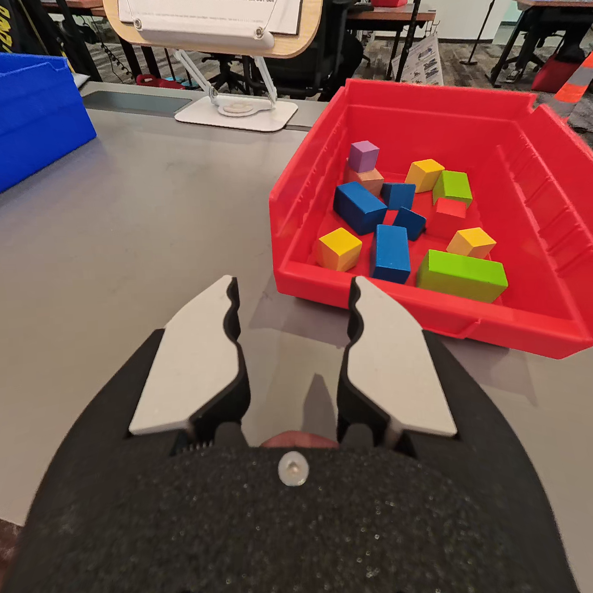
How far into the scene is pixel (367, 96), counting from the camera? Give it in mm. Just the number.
317
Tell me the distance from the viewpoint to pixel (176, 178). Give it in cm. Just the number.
36.4
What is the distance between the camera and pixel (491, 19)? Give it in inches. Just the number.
155.7
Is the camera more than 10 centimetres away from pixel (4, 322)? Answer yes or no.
Yes
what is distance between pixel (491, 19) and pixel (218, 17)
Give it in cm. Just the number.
627.2
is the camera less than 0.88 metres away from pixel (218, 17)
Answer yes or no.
Yes
